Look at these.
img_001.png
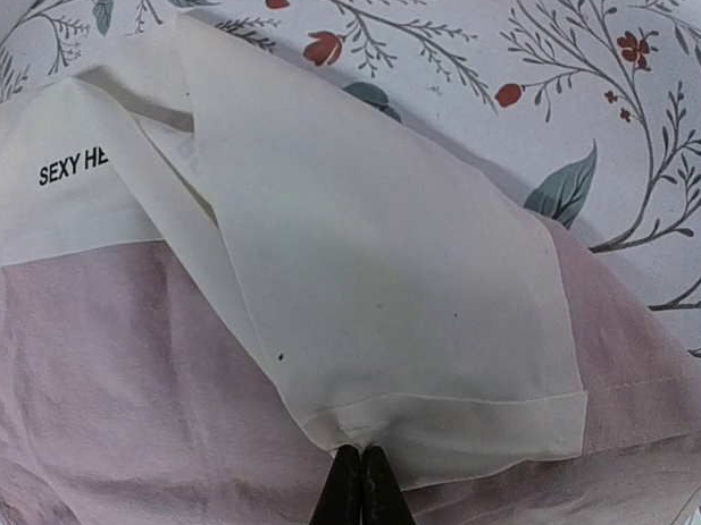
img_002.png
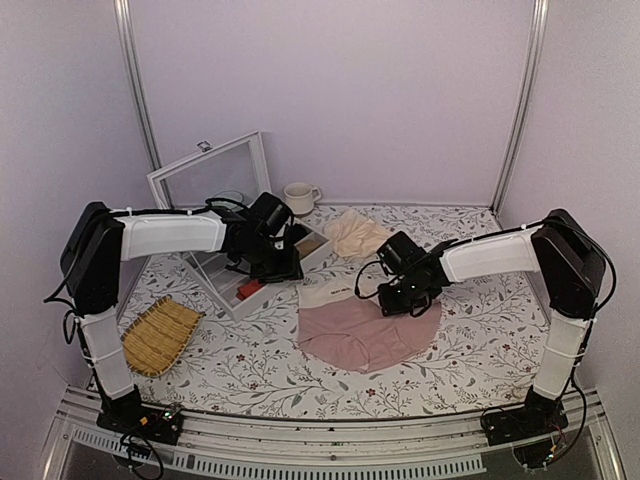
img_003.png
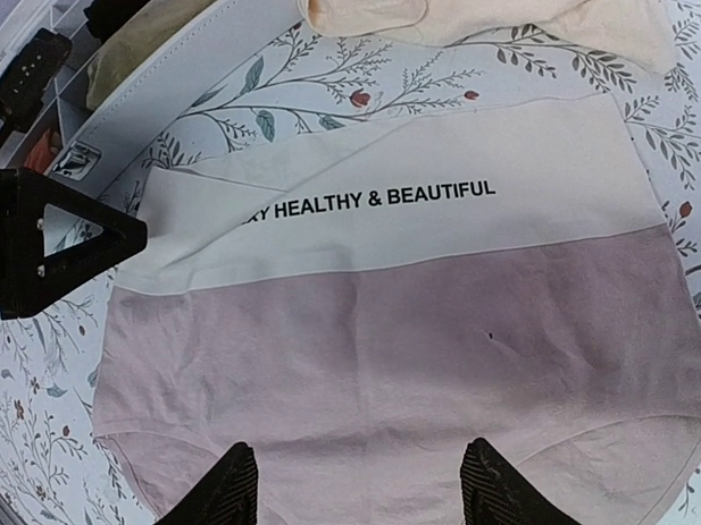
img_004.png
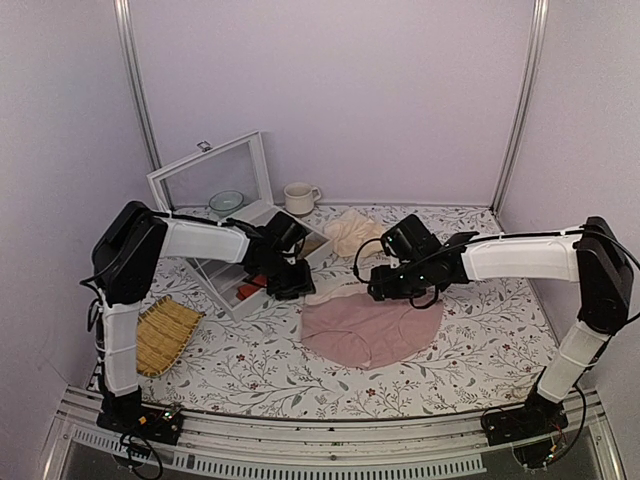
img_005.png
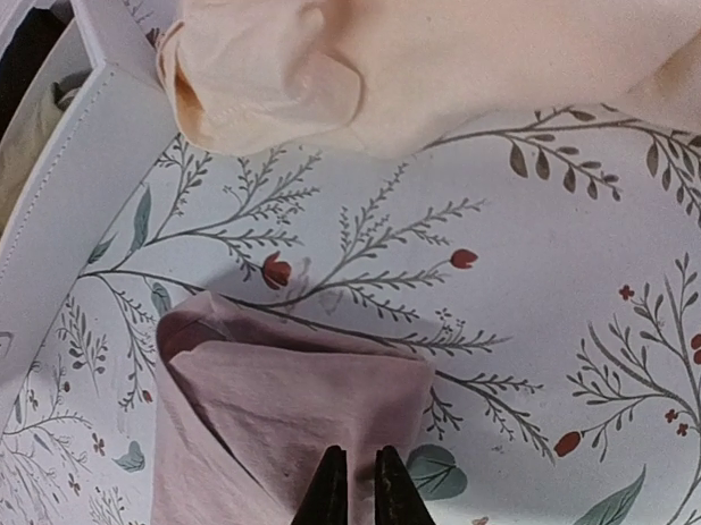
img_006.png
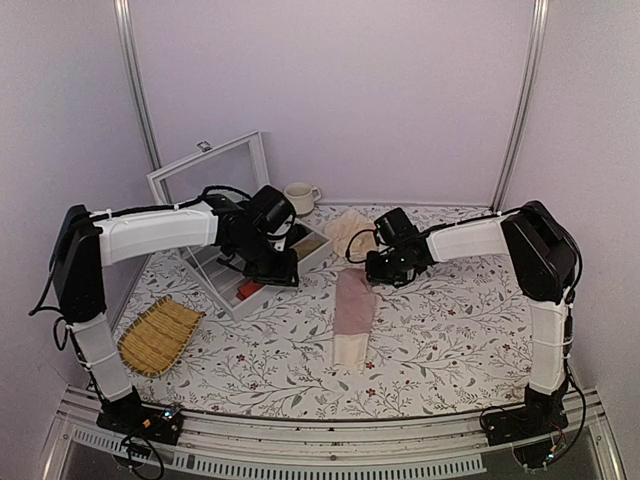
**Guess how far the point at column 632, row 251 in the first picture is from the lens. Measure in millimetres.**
Maybe 88 mm.

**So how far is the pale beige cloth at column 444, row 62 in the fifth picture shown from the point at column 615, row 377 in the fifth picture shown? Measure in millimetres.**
That's roughly 94 mm.

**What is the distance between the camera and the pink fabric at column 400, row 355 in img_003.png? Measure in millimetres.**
I'd say 170 mm.

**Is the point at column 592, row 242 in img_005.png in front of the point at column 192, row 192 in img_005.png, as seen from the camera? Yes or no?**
yes

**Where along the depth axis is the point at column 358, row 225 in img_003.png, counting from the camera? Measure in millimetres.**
Approximately 184 mm.

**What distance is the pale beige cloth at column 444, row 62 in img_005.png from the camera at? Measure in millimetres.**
Roughly 82 mm.

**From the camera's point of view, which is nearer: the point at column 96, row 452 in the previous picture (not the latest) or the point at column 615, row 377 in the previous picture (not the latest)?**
The closer one is the point at column 615, row 377 in the previous picture (not the latest).

